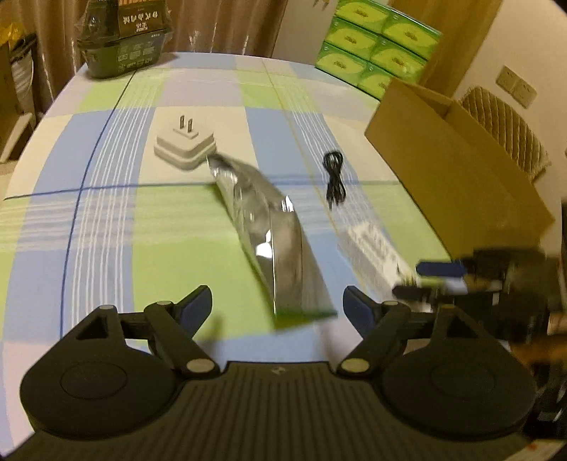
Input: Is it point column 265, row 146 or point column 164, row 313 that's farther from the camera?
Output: Point column 265, row 146.
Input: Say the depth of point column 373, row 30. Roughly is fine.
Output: 48 centimetres.
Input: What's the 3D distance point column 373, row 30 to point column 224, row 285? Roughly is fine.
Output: 65 centimetres.
